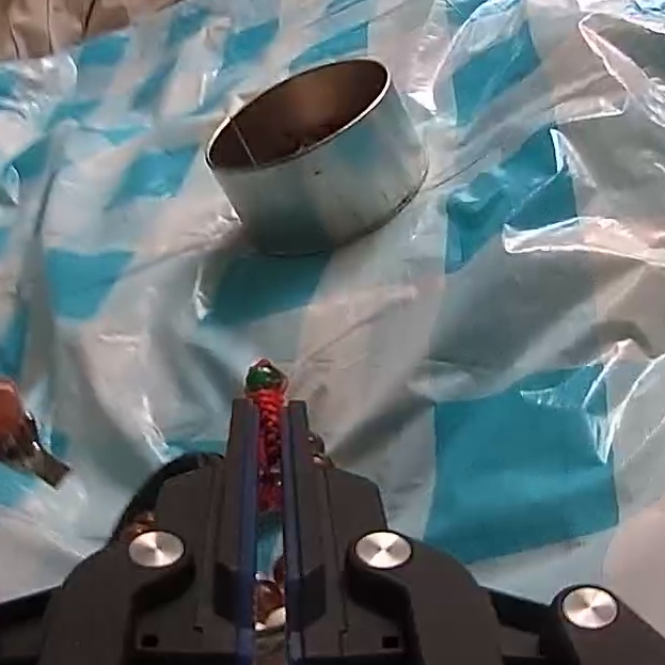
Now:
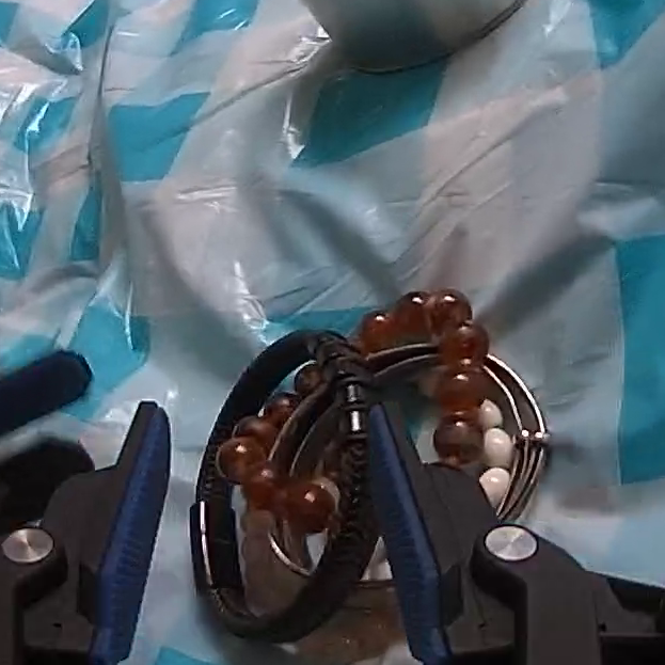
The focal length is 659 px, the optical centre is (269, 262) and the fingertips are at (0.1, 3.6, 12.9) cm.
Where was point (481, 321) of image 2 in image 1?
[331, 455]
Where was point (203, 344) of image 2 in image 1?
[112, 459]
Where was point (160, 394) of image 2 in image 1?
[73, 495]
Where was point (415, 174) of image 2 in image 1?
[294, 342]
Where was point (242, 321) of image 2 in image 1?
[146, 443]
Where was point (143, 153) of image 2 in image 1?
[75, 295]
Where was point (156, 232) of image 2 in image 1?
[80, 364]
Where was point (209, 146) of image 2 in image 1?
[131, 298]
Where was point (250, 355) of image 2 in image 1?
[149, 470]
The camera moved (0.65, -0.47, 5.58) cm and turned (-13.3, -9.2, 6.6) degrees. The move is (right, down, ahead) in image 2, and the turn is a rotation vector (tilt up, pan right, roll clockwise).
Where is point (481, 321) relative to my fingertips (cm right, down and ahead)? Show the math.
In image 1: (331, 455)
Lens distortion: too large to triangulate
Depth ~ 15.8 cm
Right of the camera ~ 5.3 cm
Down from the camera ~ 1.5 cm
From the fingertips = (right, down, depth) - fingertips = (5.3, 1.5, 15.8) - (0.1, 3.6, 12.9) = (5.2, -2.1, 2.9) cm
Between the fingers? no
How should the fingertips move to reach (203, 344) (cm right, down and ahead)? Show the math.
In image 1: (112, 459)
Lens distortion: too large to triangulate
Depth ~ 22.2 cm
Right of the camera = (x - centre x) * depth / focal length = (203 - 269) * 22.2 / 659 = -2.2 cm
Down from the camera = (y - centre y) * depth / focal length = (344 - 262) * 22.2 / 659 = 2.8 cm
From the fingertips = (right, down, depth) - fingertips = (-2.2, 2.8, 22.2) - (0.1, 3.6, 12.9) = (-2.3, -0.8, 9.3) cm
Between the fingers? no
